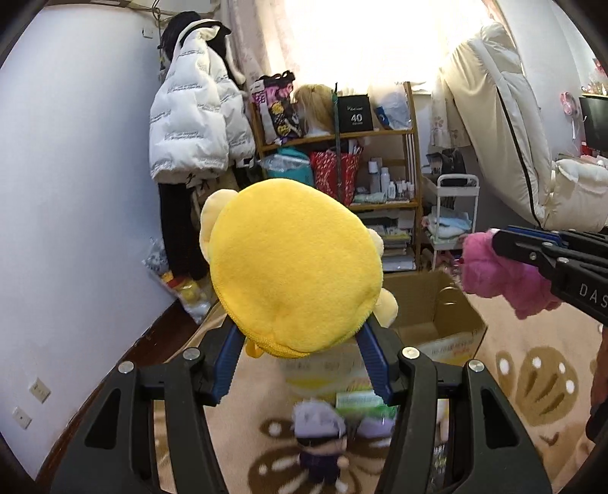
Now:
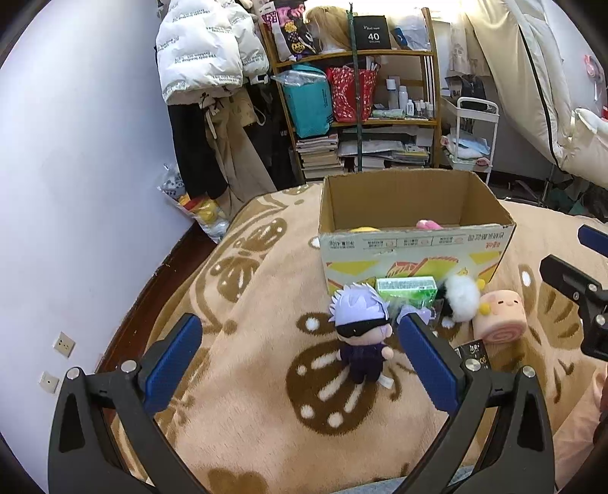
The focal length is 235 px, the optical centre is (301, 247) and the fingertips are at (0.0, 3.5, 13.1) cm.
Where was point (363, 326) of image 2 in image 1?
[319, 440]
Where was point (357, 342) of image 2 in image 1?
[314, 452]
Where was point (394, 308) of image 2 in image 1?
[354, 419]
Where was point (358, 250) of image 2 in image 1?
[314, 371]
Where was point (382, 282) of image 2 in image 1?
[341, 397]
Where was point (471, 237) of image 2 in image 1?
[436, 350]
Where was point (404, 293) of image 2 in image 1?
[364, 407]
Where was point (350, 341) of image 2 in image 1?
[308, 450]
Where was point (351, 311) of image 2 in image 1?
[307, 426]
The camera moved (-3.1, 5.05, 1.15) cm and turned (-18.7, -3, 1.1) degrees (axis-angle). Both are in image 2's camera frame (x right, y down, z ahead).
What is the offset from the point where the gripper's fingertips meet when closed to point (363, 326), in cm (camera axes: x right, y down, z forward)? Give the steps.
In image 1: (319, 440)
Lens distortion: noticeable, but triangulation still works here
Corrected for the turn = (319, 440) rotated by (18.7, 3, -1.1) degrees = (330, 336)
Disparity in x = 330 - 363 = -33 px
Pixels from centre = 330 - 301 = 29 px
Depth = (focal length * move right - pixels from centre * move ahead) / disparity = (235 * (-3.1) - 29 * 1.15) / (-33) = (-728.5 - 33.35) / (-33) = -761.85 / (-33) = 23.1 cm
Right of the camera: about 6.6 cm
Down from the camera: about 8.3 cm
From the fingertips = (right, down, depth) - fingertips = (6.6, 8.3, 23.1) - (0.0, 3.5, 13.1) = (6.6, 4.8, 10.0) cm
Between the fingers? no
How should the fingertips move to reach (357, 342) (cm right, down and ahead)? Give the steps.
In image 1: (314, 452)
Lens distortion: noticeable, but triangulation still works here
Corrected for the turn = (314, 452) rotated by (18.7, 3, -1.1) degrees = (325, 344)
Disparity in x = 325 - 357 = -32 px
Pixels from centre = 325 - 301 = 24 px
Depth = (focal length * move right - pixels from centre * move ahead) / disparity = (235 * (-3.1) - 24 * 1.15) / (-32) = (-728.5 - 27.6) / (-32) = -756.1 / (-32) = 23.6 cm
Right of the camera: about 6.1 cm
Down from the camera: about 10.3 cm
From the fingertips = (right, down, depth) - fingertips = (6.1, 10.3, 23.6) - (0.0, 3.5, 13.1) = (6.1, 6.8, 10.5) cm
Between the fingers? no
